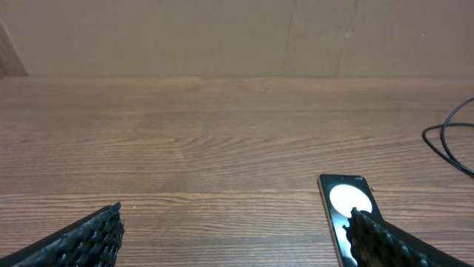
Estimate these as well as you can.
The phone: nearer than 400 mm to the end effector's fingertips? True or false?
True.
